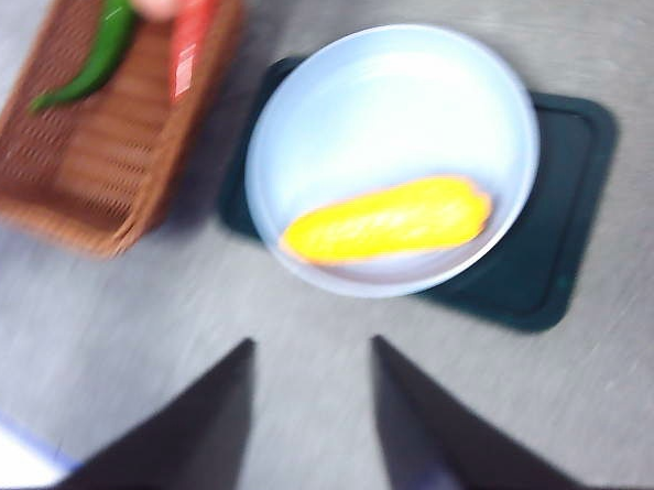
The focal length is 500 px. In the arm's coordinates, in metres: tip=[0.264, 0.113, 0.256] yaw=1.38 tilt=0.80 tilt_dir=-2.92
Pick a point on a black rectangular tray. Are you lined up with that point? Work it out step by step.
Black rectangular tray: pixel (518, 286)
Spot straight below the gripper: (442, 389)
Gap right in the picture ~ 0.053 m
Gap up in the picture ~ 0.062 m
Picture right, in the arm's axes = (cos(yaw), sin(yaw)) = (cos(1.38), sin(1.38)) = (0.190, 0.982)
Picture up, in the arm's axes = (-sin(yaw), cos(yaw)) = (-0.982, 0.190)
Move = gap right * picture right + gap up * picture up = 0.053 * (0.190, 0.982) + 0.062 * (-0.982, 0.190) = (-0.051, 0.064) m
Target = tip + move = (0.264, 0.113) + (-0.051, 0.064) = (0.213, 0.177) m
Length of the move = sqrt((-0.051)**2 + 0.064**2) = 0.082 m
Lined up (within 0.02 m)? 0.082 >= 0.02, so no
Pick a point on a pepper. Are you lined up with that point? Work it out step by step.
Pepper: pixel (117, 22)
Spot straight below the gripper: (442, 389)
Gap right in the picture ~ -0.252 m
Gap up in the picture ~ 0.316 m
Picture right, in the arm's axes = (cos(yaw), sin(yaw)) = (cos(1.38), sin(1.38)) = (0.190, 0.982)
Picture up, in the arm's axes = (-sin(yaw), cos(yaw)) = (-0.982, 0.190)
Move = gap right * picture right + gap up * picture up = -0.252 * (0.190, 0.982) + 0.316 * (-0.982, 0.190) = (-0.358, -0.187) m
Target = tip + move = (0.264, 0.113) + (-0.358, -0.187) = (-0.094, -0.074) m
Length of the move = sqrt((-0.358)**2 + (-0.187)**2) = 0.404 m
Lined up (within 0.02 m)? 0.404 >= 0.02, so no
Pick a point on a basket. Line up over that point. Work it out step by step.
Basket: pixel (83, 173)
Spot straight below the gripper: (442, 389)
Gap right in the picture ~ -0.305 m
Gap up in the picture ~ 0.191 m
Picture right, in the arm's axes = (cos(yaw), sin(yaw)) = (cos(1.38), sin(1.38)) = (0.190, 0.982)
Picture up, in the arm's axes = (-sin(yaw), cos(yaw)) = (-0.982, 0.190)
Move = gap right * picture right + gap up * picture up = -0.305 * (0.190, 0.982) + 0.191 * (-0.982, 0.190) = (-0.246, -0.263) m
Target = tip + move = (0.264, 0.113) + (-0.246, -0.263) = (0.018, -0.150) m
Length of the move = sqrt((-0.246)**2 + (-0.263)**2) = 0.360 m
Lined up already (within 0.02 m)? 0.360 >= 0.02, so no
